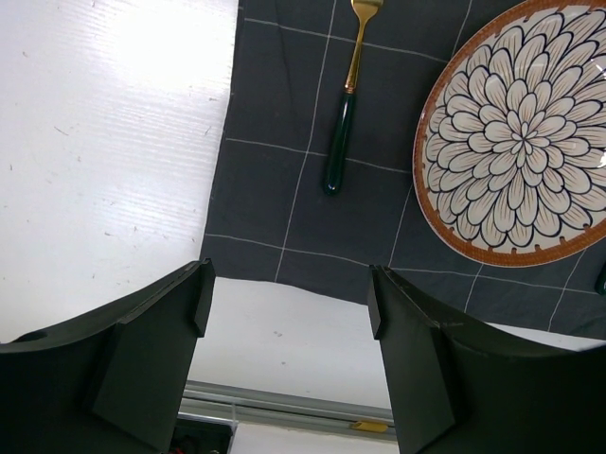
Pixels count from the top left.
What distance separates the fork at column 343, row 112 from the spot at column 521, row 156, in cm? Reply in plain English.
Estimated: 15.7 centimetres.

Looking at this photo, what's the depth of the spot at column 596, row 169, in cm? Reply in plain English.
I'd say 31.5 centimetres.

In this picture, how far from the camera is the spot at column 429, row 235, in cm? Reply in plain English.
The spot at column 429, row 235 sits about 33.9 centimetres away.

